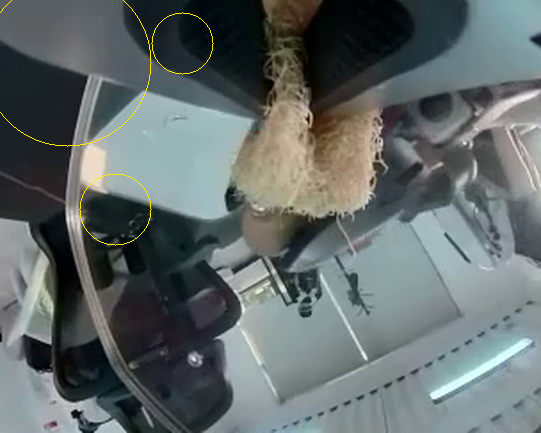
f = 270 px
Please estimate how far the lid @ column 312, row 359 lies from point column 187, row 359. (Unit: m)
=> Somewhere around 3.98 m.
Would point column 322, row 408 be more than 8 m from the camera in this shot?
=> No
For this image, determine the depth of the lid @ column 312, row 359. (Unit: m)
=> About 3.91 m from the camera.
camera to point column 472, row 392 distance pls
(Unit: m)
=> It's 2.11 m away.
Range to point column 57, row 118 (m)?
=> Close to 0.24 m.
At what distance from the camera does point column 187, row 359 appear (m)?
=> The camera is 0.55 m from point column 187, row 359.
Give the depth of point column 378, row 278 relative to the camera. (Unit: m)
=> About 4.03 m from the camera.
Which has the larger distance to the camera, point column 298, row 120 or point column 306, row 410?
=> Point column 306, row 410, it's more distant.
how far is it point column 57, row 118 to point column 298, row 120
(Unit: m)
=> Approximately 0.27 m.
